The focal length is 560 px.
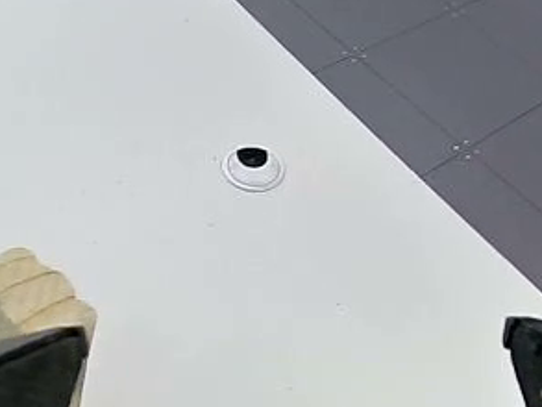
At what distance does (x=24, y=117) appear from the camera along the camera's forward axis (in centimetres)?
53.8

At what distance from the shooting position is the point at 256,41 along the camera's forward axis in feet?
2.053

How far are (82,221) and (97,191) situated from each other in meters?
0.032

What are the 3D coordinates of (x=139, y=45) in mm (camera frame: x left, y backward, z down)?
(132, -609, -157)

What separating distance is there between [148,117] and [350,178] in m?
0.197

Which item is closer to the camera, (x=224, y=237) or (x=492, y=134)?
(x=224, y=237)

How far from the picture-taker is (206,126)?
21.52 inches

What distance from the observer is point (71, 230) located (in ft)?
1.528

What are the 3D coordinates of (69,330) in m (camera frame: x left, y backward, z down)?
(0.035, -0.100, 0.023)

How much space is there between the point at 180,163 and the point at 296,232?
0.408ft

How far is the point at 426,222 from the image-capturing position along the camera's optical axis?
493mm

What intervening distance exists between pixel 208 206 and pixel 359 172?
14.4 cm

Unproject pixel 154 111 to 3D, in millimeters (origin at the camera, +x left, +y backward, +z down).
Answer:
(109, -554, -84)

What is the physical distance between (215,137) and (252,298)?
0.569 ft

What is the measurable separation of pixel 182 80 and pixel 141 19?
0.101 m

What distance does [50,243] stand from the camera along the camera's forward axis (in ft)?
1.499

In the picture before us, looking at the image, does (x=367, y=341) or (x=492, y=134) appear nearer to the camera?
(x=367, y=341)

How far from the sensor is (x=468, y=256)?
473 mm

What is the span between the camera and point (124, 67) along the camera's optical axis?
0.587 m

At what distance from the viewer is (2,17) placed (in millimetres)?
620
